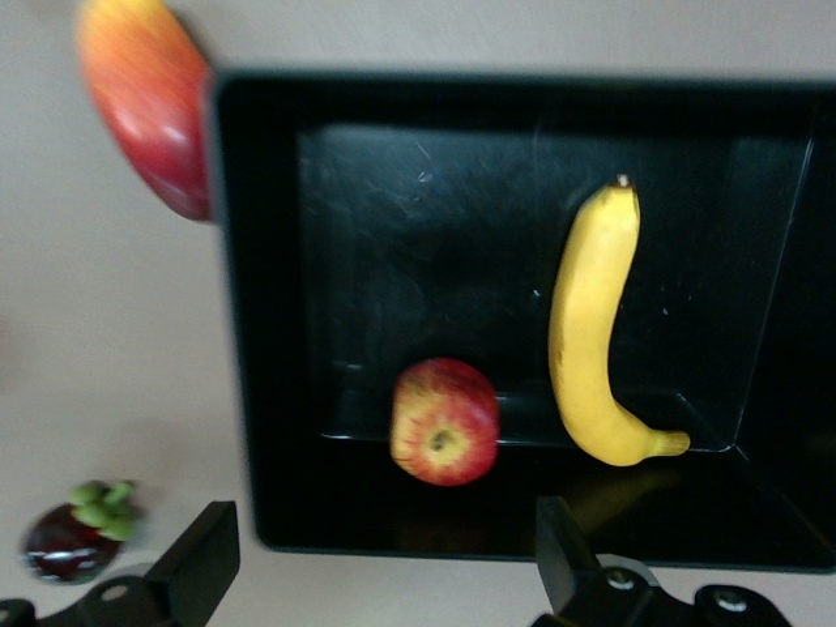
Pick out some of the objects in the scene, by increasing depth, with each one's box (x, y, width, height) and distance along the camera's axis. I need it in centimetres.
- red apple: [77, 0, 135, 221], 24.3 cm
- yellow banana: [549, 175, 141, 291], 27.9 cm
- red apple: [391, 358, 108, 128], 28.8 cm
- black plastic bin: [212, 72, 624, 499], 31.6 cm

